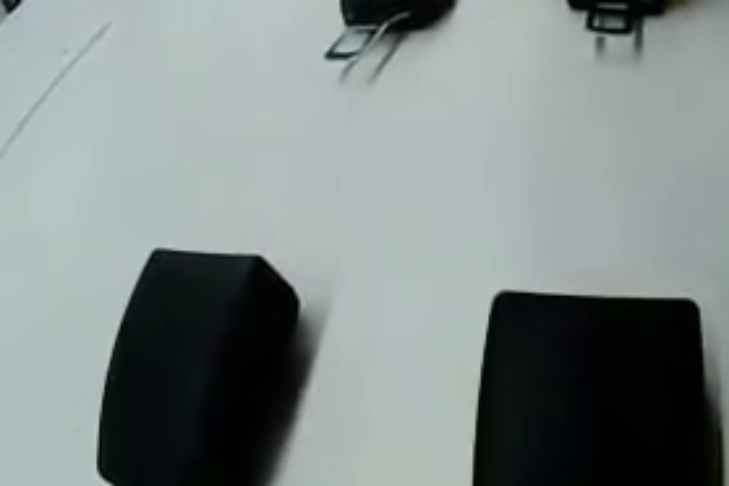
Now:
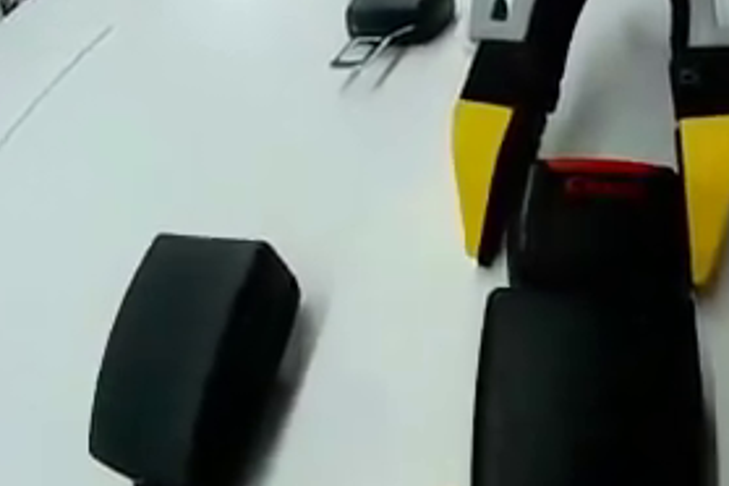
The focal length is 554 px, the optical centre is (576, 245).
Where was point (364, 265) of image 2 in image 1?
[363, 268]
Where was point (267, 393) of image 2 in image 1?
[269, 409]
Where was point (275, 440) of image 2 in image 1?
[280, 453]
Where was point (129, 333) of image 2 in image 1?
[129, 353]
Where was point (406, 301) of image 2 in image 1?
[405, 306]
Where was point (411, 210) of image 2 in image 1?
[409, 208]
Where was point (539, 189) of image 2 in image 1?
moved
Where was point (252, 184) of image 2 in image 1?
[249, 186]
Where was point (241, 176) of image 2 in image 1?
[239, 177]
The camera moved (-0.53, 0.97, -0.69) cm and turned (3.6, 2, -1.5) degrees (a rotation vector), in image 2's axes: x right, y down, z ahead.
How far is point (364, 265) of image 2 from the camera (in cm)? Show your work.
In image 1: (363, 268)
Lens distortion: too large to triangulate
Depth ≈ 17.5 cm
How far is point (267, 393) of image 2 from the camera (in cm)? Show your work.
In image 1: (269, 409)
Lens distortion: too large to triangulate
Depth ≈ 14.1 cm
